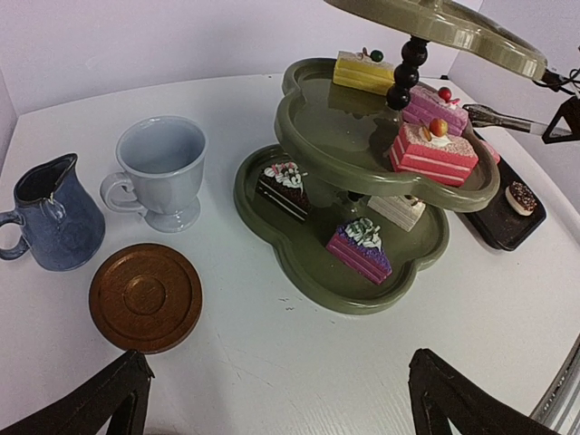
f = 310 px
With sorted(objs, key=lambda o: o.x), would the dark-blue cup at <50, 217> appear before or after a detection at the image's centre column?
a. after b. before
b
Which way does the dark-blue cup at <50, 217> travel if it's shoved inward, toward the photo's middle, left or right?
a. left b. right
b
